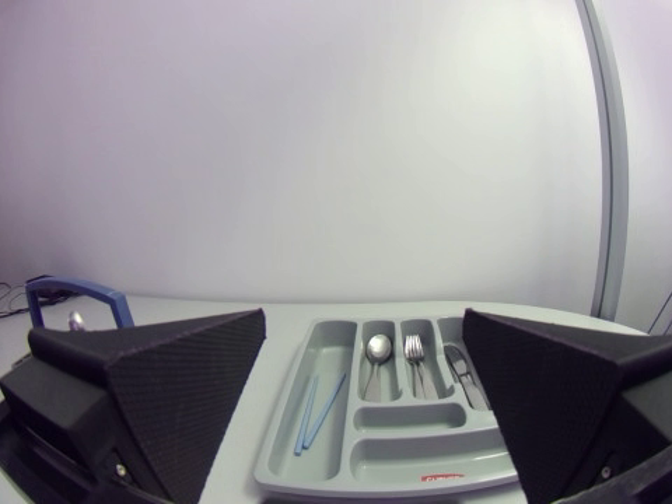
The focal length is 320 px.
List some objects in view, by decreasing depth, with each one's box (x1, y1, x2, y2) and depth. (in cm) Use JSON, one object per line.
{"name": "metal fork", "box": [403, 335, 424, 399], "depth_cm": 52.0}
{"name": "metal spoon", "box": [364, 335, 392, 402], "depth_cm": 51.7}
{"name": "metal knife", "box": [444, 344, 489, 410], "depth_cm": 48.1}
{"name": "metal fork", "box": [412, 335, 438, 399], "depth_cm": 41.3}
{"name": "gray cutlery tray", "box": [253, 316, 518, 497], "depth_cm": 28.3}

